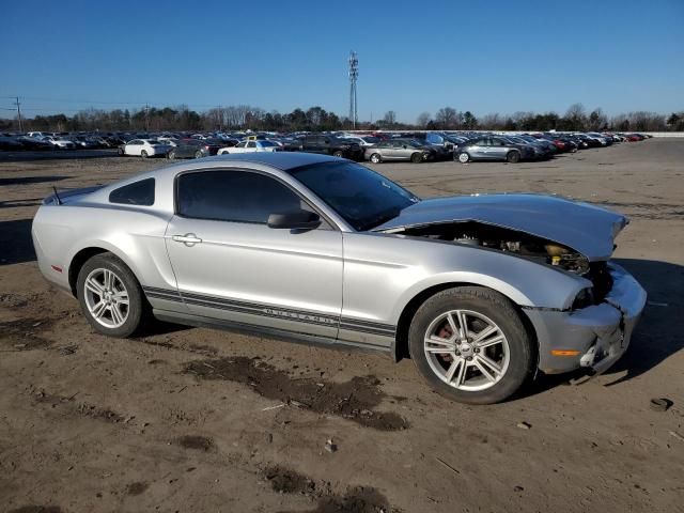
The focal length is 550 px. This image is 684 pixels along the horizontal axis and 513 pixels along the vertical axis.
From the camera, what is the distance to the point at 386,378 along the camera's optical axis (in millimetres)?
3887

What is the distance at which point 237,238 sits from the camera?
13.1 feet

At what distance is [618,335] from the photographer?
11.1ft

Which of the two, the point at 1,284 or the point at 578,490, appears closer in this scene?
the point at 578,490

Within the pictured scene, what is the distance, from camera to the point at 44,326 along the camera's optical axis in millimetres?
5027

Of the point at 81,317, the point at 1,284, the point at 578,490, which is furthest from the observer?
the point at 1,284

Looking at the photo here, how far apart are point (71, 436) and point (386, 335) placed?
199 centimetres

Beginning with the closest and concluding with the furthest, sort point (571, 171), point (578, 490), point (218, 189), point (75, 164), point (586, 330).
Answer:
1. point (578, 490)
2. point (586, 330)
3. point (218, 189)
4. point (571, 171)
5. point (75, 164)

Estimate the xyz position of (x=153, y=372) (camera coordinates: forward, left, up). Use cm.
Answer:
(406, 138, -85)

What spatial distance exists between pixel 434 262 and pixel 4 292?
5013mm

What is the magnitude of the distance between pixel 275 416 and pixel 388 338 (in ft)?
2.87

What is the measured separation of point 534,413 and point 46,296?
5051 mm

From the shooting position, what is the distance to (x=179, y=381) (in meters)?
3.92

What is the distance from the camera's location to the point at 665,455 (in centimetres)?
292

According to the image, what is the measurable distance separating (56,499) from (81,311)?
111 inches

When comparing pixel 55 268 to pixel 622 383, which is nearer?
pixel 622 383

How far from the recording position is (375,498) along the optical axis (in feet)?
8.66

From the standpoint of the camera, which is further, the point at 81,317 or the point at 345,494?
the point at 81,317

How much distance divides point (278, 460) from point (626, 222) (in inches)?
124

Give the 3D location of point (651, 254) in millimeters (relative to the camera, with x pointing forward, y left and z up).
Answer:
(7336, -4104, 21)

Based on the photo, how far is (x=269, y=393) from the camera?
3.70 m

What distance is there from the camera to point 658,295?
5566 millimetres

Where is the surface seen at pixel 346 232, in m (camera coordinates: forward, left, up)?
(3.72, -0.03, 0.16)
